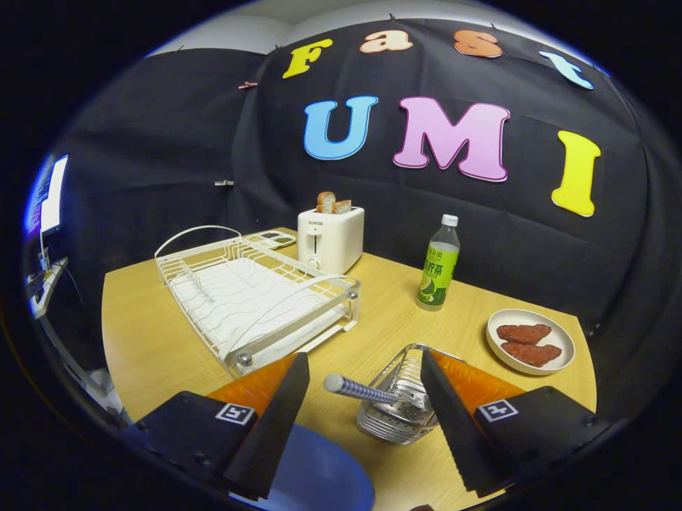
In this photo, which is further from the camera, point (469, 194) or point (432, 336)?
point (469, 194)

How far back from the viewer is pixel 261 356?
0.276m

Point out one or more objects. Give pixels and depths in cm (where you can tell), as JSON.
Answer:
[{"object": "blue-and-white patterned handle", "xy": [358, 388]}, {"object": "white wire dish rack", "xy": [248, 294]}, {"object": "pale plate", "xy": [528, 366], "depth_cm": 22.0}, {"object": "green-labelled bottle", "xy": [438, 266], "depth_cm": 39.7}, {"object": "blue plate", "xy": [316, 479]}, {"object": "wooden table", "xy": [141, 333]}]

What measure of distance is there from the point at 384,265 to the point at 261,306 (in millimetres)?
372

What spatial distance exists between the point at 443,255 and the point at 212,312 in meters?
0.441

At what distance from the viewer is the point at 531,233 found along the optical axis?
0.495 metres

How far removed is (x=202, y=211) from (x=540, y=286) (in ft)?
4.657

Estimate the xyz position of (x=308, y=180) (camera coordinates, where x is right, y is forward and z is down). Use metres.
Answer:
(-0.127, 0.832, -0.323)

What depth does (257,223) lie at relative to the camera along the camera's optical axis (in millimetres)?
1078

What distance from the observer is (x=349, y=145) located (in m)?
0.700

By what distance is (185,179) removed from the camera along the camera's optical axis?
0.847m

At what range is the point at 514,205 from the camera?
0.502 meters

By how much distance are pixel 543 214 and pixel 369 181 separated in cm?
55.2

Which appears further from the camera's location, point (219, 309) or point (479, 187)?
point (479, 187)

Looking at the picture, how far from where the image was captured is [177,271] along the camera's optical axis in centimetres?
51.3

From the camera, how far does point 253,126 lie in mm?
907

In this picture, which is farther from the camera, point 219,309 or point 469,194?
point 469,194

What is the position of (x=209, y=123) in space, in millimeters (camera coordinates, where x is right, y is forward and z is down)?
(-654, 795, -720)
